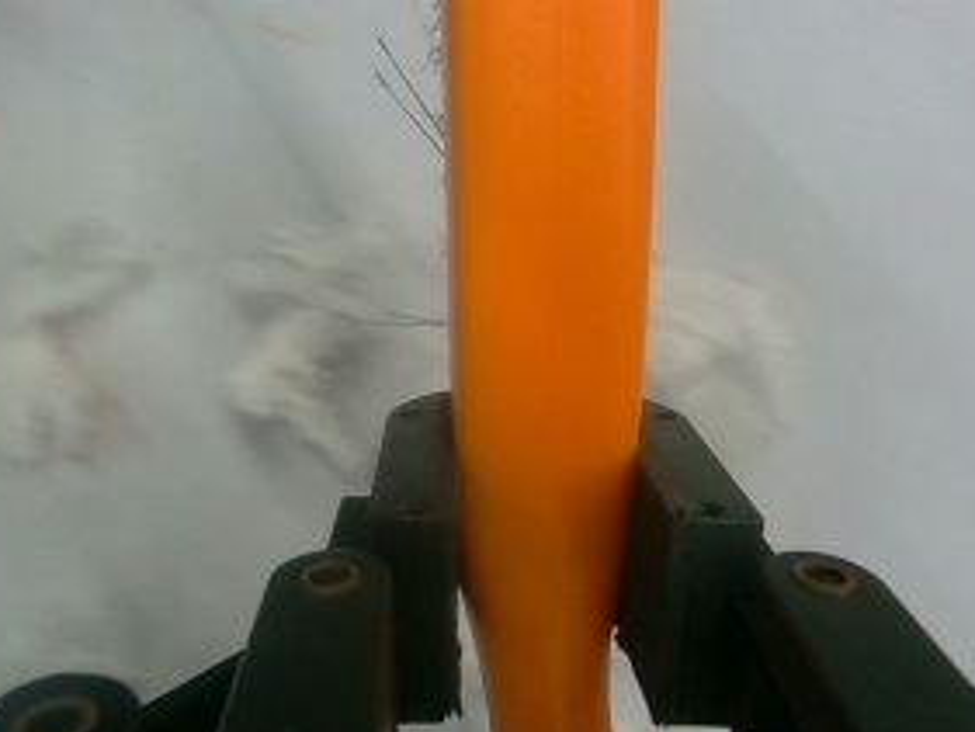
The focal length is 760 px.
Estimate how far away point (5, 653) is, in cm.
20.1
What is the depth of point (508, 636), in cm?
9.2
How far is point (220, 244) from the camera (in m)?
0.235
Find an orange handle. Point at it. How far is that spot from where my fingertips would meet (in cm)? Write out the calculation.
Where the fingertips would meet: pixel (523, 459), depth: about 11.2 cm
Orange handle: pixel (549, 60), depth: about 7.6 cm
Forward = object depth - fingertip depth = 7.6 - 11.2 = -3.6 cm
Right of the fingertips: about 0.0 cm
Down from the fingertips: about -4.2 cm
Total distance = sqrt(forward^2 + right^2 + down^2) = sqrt((-3.6)^2 + 0.0^2 + (-4.2)^2) = 5.5 cm
